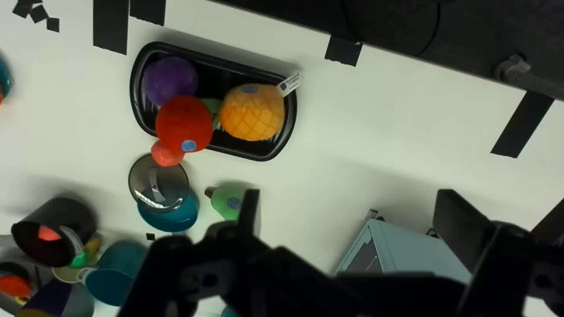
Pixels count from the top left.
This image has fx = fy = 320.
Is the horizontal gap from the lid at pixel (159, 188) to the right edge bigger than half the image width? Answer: Yes.
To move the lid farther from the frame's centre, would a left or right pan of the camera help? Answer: Right.
